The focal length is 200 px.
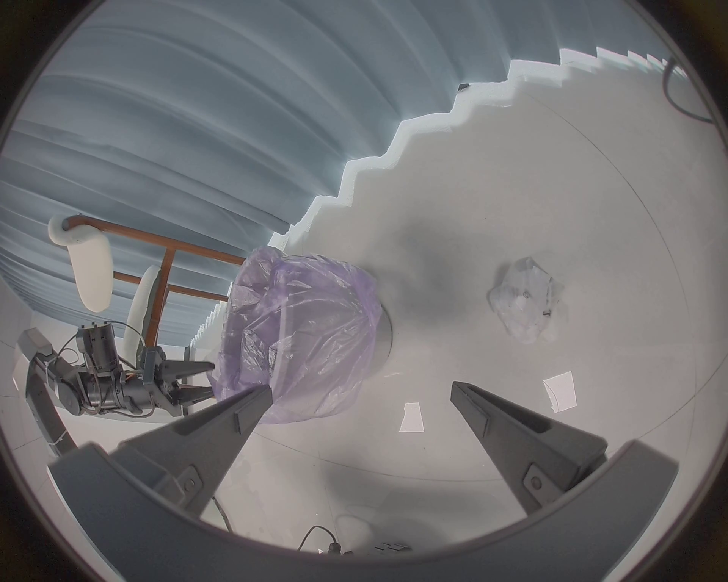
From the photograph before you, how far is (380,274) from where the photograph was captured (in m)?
0.419

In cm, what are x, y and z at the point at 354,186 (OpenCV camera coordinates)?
(-2.5, -31.8, 55.4)

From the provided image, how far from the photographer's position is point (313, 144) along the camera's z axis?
0.460m

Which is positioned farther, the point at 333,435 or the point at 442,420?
the point at 333,435

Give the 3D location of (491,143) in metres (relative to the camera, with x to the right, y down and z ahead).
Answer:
(0.273, -0.312, 0.305)

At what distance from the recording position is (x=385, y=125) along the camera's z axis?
0.422 meters

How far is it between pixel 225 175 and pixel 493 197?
25.94 inches

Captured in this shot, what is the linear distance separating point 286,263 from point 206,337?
73.50 inches

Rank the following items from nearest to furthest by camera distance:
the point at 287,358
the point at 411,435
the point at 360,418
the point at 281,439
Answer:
the point at 287,358 < the point at 411,435 < the point at 360,418 < the point at 281,439

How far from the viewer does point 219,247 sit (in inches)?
27.97

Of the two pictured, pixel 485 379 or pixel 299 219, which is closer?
pixel 485 379

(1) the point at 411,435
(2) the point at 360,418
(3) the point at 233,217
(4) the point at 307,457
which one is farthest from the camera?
(3) the point at 233,217

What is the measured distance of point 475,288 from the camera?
0.955ft

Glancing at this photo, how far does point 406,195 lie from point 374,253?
0.157 m

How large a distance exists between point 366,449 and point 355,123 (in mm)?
736

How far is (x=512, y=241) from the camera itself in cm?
26.4

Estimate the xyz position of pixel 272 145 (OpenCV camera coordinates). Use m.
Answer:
(-0.215, -0.347, 0.373)

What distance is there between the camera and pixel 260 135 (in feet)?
1.141

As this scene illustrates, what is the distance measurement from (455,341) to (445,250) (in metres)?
0.161

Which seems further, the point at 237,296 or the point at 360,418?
the point at 360,418

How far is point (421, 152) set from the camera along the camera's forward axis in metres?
0.421

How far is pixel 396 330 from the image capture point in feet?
1.202

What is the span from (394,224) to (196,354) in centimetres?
249.7
